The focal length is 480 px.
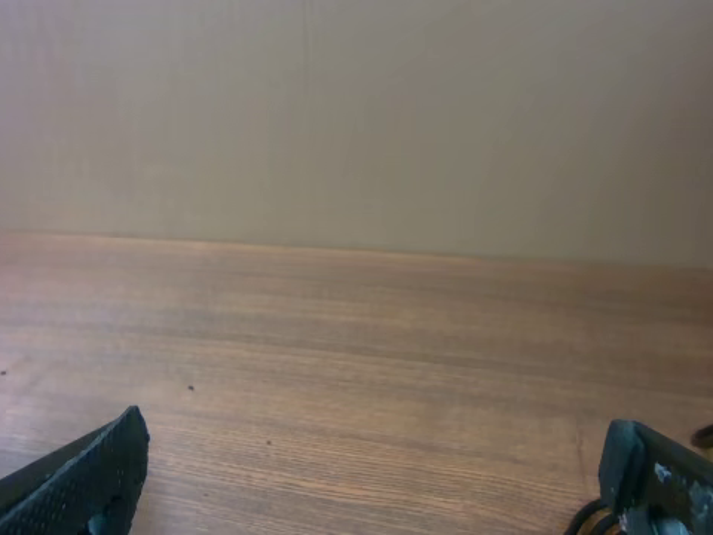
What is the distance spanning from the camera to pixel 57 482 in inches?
2.80

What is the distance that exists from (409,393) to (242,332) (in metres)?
0.182

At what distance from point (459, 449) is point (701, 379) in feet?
0.735

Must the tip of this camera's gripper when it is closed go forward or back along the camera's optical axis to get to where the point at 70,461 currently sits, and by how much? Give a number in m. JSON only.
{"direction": "back", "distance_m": 0.020}

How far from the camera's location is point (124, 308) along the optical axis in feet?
1.744

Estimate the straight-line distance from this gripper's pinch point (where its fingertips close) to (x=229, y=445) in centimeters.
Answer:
28.3

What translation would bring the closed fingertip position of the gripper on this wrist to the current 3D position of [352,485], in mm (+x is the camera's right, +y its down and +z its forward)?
(-7, 105, 215)

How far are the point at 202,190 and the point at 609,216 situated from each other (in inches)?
20.84

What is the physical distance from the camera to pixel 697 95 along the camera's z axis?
0.494 metres

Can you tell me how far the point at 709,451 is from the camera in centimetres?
31.7

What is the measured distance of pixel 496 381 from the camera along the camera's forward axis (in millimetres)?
395

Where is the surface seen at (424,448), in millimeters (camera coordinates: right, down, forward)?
(48, 126, 335)

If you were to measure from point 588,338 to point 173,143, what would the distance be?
55.8 centimetres

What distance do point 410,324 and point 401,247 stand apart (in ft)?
0.602

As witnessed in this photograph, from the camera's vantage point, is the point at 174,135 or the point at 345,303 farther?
the point at 174,135

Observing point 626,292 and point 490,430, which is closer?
point 490,430

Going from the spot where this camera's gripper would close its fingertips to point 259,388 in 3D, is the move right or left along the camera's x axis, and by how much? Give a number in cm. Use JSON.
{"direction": "left", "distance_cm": 8.4}

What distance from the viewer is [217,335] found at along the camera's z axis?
1.567ft

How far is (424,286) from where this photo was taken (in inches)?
21.69

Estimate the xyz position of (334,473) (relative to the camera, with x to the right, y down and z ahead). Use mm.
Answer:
(-14, 136, 319)

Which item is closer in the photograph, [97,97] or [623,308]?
[623,308]

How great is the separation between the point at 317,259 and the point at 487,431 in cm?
34.6

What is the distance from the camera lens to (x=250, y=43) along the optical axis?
0.574 metres

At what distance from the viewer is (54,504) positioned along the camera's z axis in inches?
2.79

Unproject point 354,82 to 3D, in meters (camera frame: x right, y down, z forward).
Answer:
(-0.002, -0.218, 0.566)

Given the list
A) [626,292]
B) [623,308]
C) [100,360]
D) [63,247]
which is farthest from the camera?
[63,247]

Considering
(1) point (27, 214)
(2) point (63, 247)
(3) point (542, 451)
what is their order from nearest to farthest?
(3) point (542, 451) < (2) point (63, 247) < (1) point (27, 214)
